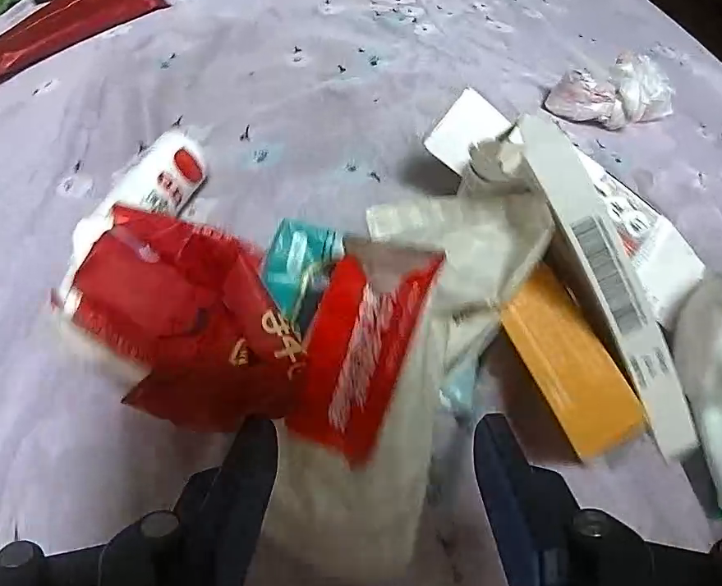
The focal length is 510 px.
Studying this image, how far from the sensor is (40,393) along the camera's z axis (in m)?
0.167

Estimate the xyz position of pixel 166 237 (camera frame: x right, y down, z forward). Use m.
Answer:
(-0.062, -0.017, 0.151)

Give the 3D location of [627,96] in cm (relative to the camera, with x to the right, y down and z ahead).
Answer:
(16.8, -12.6, 27.1)

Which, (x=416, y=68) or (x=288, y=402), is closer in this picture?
(x=288, y=402)

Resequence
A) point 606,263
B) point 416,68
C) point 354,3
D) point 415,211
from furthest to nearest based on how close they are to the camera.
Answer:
point 354,3
point 416,68
point 415,211
point 606,263

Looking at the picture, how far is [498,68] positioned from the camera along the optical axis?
326 millimetres

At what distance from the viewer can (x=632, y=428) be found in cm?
13.5

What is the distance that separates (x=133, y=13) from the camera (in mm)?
337

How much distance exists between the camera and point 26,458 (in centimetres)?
15.2

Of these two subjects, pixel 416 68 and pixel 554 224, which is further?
pixel 416 68

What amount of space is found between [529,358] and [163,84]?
0.883 ft

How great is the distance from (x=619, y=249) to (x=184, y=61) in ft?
0.971

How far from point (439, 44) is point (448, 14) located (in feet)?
0.216

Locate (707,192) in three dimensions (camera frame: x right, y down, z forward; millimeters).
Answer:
(228, -67, 271)

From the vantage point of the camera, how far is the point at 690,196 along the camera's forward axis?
0.874 ft

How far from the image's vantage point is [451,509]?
158 mm

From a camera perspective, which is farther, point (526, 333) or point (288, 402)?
point (526, 333)

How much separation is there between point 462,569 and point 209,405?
0.096 metres

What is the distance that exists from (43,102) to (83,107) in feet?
0.130

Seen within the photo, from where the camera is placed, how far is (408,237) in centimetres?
14.8

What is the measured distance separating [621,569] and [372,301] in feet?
0.300

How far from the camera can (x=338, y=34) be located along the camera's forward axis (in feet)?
1.091

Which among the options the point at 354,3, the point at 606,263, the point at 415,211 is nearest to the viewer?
the point at 606,263
